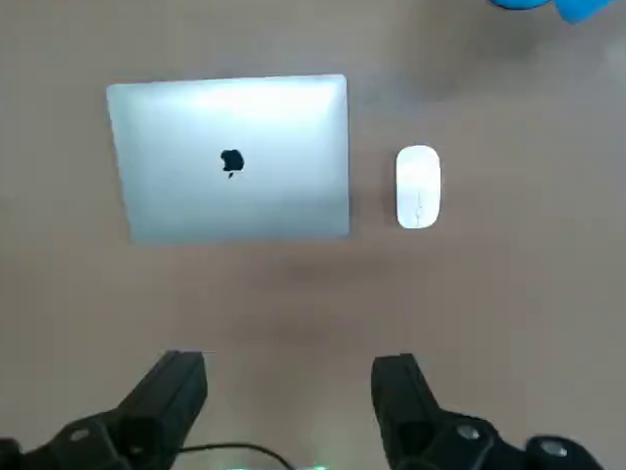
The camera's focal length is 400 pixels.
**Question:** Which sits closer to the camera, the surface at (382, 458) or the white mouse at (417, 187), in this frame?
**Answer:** The white mouse at (417, 187).

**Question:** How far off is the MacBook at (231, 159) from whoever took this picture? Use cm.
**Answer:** ~52.1 cm.

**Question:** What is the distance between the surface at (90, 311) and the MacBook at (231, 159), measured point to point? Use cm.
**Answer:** ~31.8 cm.

